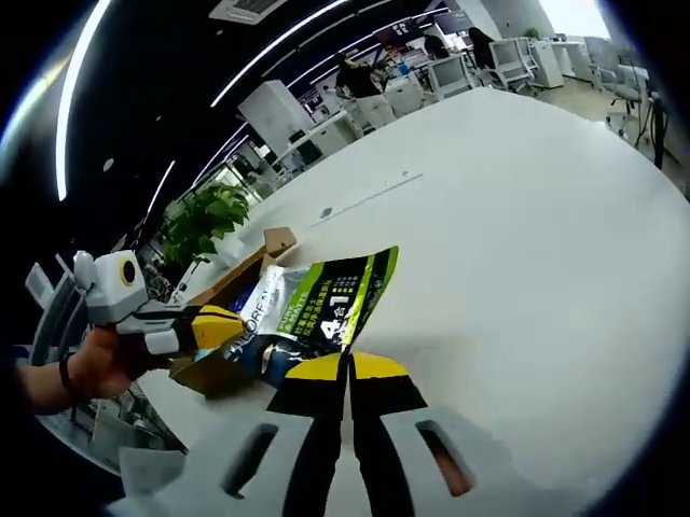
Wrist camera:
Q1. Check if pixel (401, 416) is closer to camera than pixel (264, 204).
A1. Yes.

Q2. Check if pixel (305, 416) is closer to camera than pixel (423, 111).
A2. Yes.

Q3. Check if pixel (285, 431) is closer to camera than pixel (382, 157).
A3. Yes.

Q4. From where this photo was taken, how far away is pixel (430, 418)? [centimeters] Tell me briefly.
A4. The range from the camera to pixel (430, 418) is 5.3 centimetres.

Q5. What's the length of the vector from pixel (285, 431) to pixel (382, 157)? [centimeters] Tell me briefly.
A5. The estimated distance from pixel (382, 157) to pixel (285, 431) is 65.9 centimetres.

